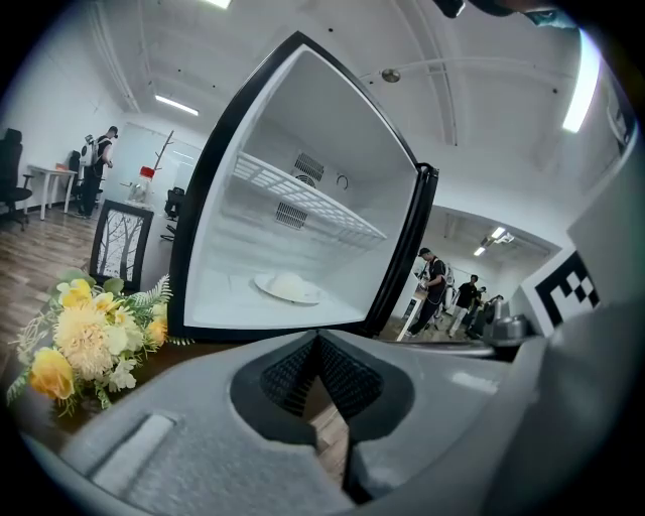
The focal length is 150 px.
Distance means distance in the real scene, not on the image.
distance the point at column 421, row 139 and the point at column 400, row 157
Answer in a sentence.
Answer: It comes to 364.3 centimetres.
From where this photo was taken, how far away is the point at column 362, row 210? Tell me briefly.
Answer: 44.9 centimetres or so.
Is it the case that the point at column 202, row 156 lies farther from the camera than the point at column 421, row 139?
Answer: No
What distance is the point at column 248, row 217 from the camera at? Tell me briefly.
Answer: Estimated at 34.3 centimetres.
